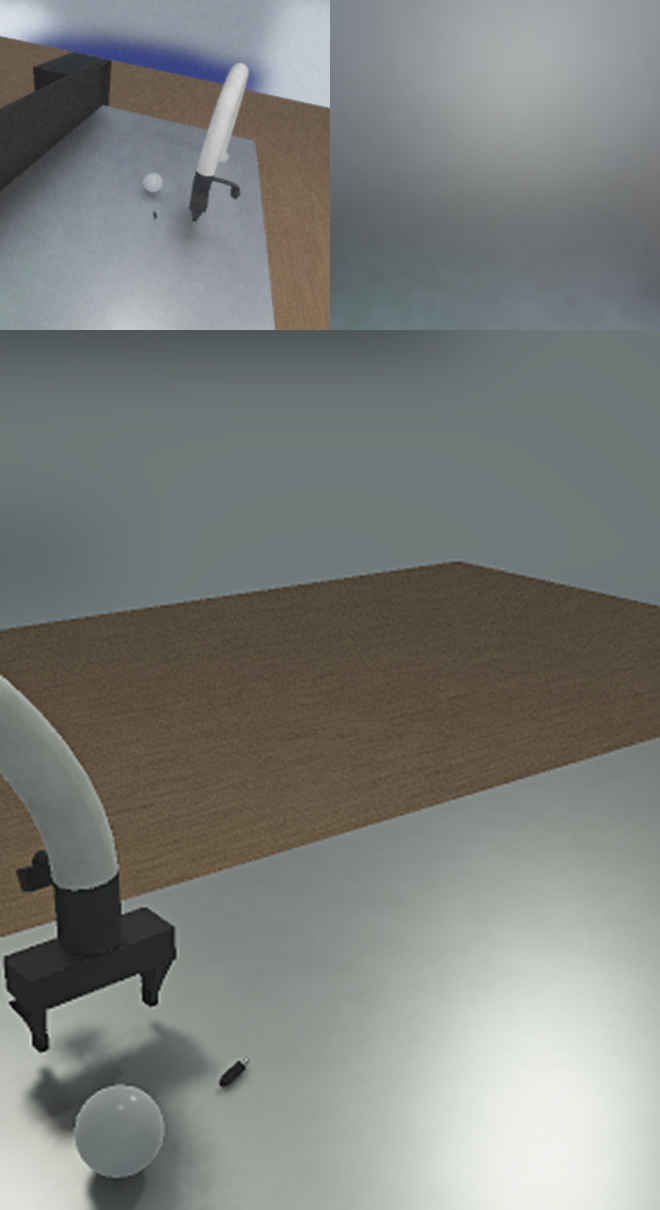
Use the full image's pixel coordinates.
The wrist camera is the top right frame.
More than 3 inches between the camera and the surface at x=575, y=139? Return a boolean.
True
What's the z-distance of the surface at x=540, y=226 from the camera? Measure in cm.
About 12.5 centimetres.
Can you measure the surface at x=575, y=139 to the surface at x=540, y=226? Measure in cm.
About 1.9 centimetres.
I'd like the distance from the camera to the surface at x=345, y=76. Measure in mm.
About 113 millimetres.
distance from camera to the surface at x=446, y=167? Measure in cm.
About 12.0 centimetres.
